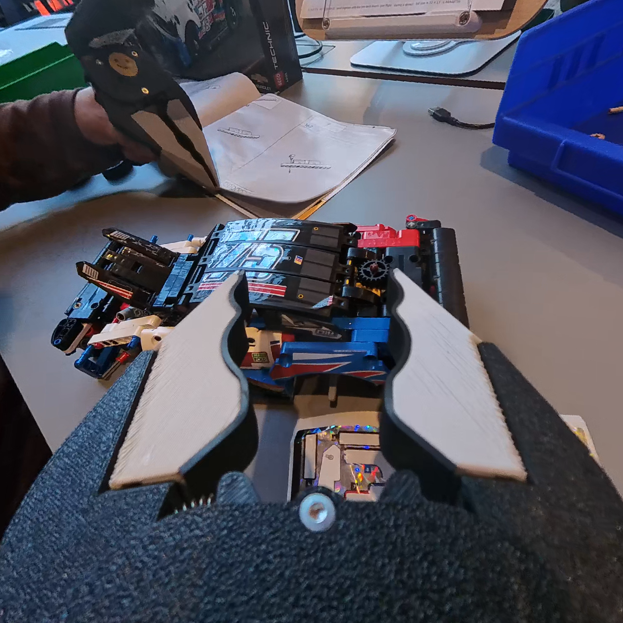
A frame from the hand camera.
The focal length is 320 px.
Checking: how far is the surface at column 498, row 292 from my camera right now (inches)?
Maybe 9.0 inches.

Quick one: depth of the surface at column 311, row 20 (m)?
About 0.469 metres.

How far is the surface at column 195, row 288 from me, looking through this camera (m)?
About 0.204 metres from the camera.

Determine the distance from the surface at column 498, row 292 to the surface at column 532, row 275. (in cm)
They're about 3.0 centimetres apart.

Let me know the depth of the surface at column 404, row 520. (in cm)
Maybe 5.1 centimetres.

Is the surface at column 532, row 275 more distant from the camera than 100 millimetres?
Yes

